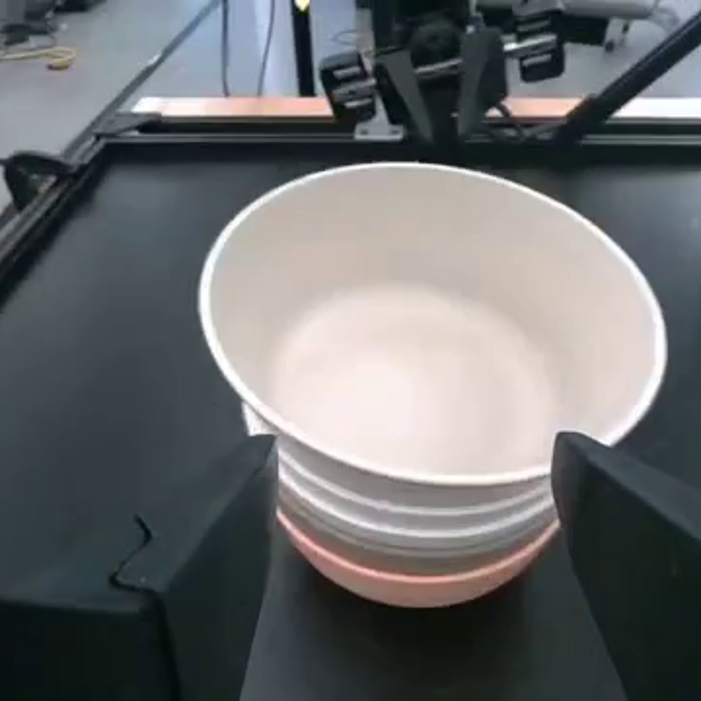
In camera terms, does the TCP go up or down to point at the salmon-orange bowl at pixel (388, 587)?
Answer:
down
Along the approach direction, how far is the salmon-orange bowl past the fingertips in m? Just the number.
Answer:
0.105
